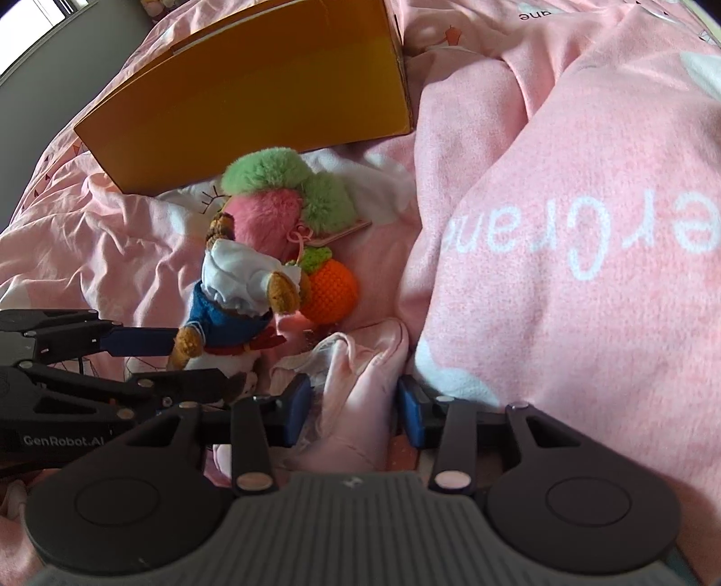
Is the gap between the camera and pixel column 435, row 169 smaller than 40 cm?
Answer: yes
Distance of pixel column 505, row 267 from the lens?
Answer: 10 cm
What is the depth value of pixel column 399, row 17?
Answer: 30 cm
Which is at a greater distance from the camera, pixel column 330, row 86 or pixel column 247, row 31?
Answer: pixel column 330, row 86
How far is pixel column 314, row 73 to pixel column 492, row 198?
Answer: 16 cm
